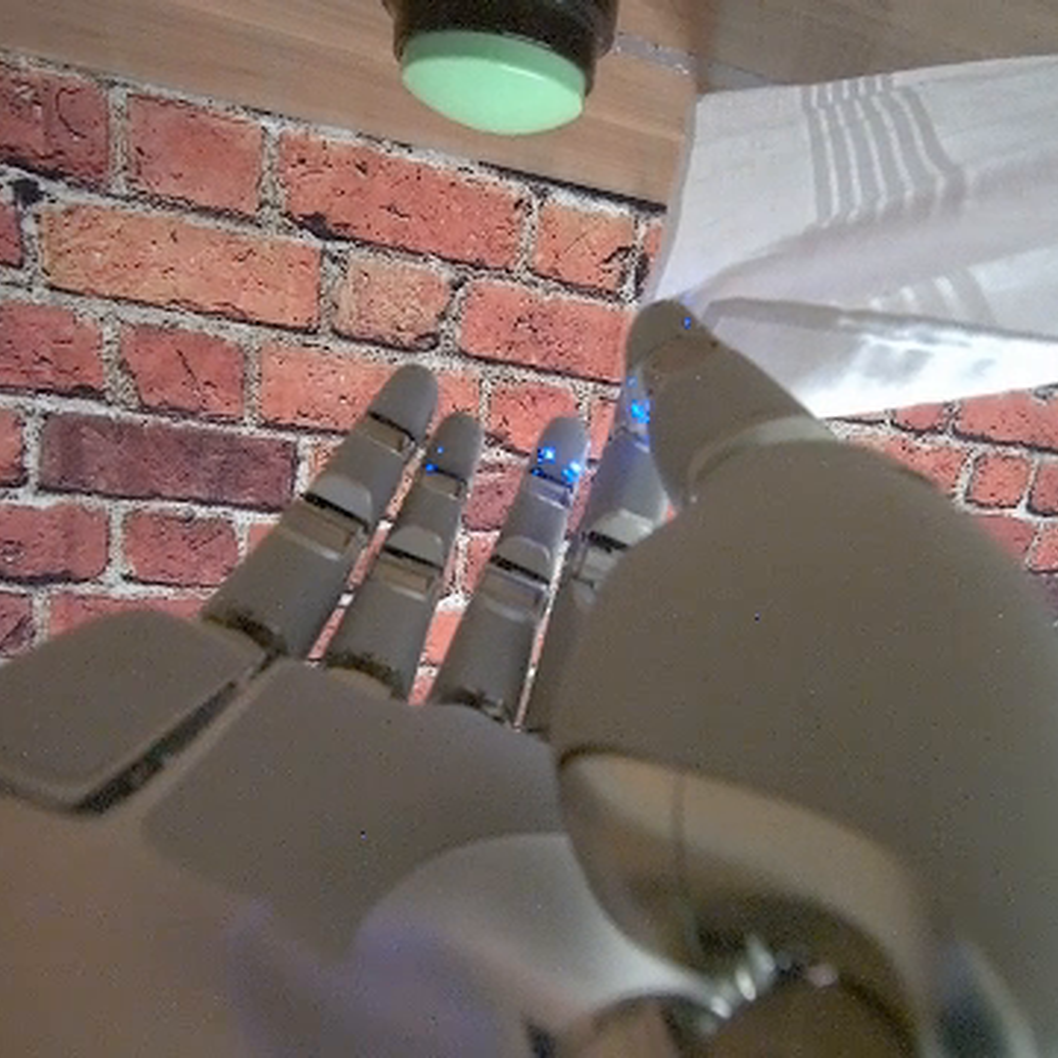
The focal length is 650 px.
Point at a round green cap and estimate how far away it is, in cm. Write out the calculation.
Location: (495, 63)
Opposite edges: (407, 75), (586, 92)
Size in the image = √((586 − 407)² + (92 − 75)²) = 180 px
True size ≈ 6.6 cm
Distance from the camera = focal length × true size ÷ size in the image = 650 × 6.6 ÷ 180 = 23.8 cm
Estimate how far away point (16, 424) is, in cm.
47.7
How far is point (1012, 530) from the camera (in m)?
0.802
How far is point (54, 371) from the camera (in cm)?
47.5
